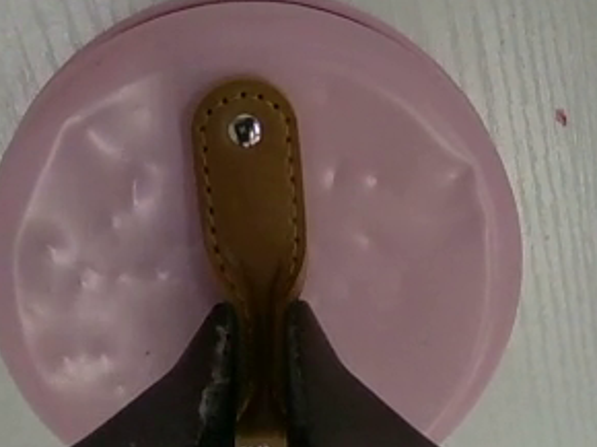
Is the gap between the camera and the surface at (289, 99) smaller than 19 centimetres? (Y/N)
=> Y
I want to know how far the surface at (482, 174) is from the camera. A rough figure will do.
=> 16 centimetres
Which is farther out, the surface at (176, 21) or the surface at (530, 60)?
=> The surface at (530, 60)
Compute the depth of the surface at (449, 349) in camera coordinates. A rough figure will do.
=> 16 centimetres
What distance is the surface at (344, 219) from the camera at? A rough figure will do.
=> 15 centimetres
